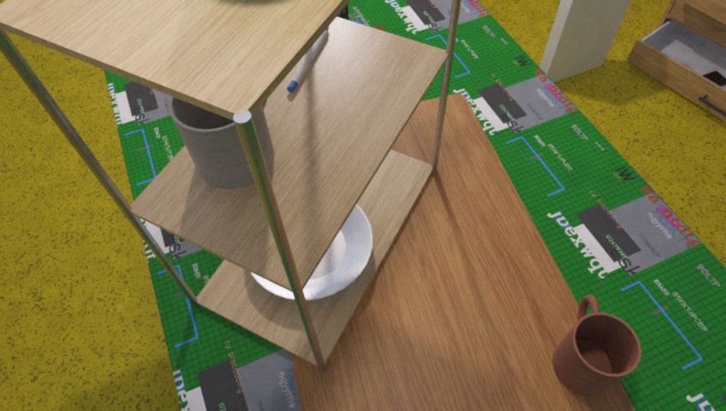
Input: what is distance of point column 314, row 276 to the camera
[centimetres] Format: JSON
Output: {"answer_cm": 73.8}
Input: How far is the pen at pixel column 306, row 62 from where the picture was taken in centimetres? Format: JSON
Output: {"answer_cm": 63.8}
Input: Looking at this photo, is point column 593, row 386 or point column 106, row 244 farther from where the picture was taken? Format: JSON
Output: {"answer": "point column 106, row 244"}
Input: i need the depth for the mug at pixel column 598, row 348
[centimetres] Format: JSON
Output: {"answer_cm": 67.6}
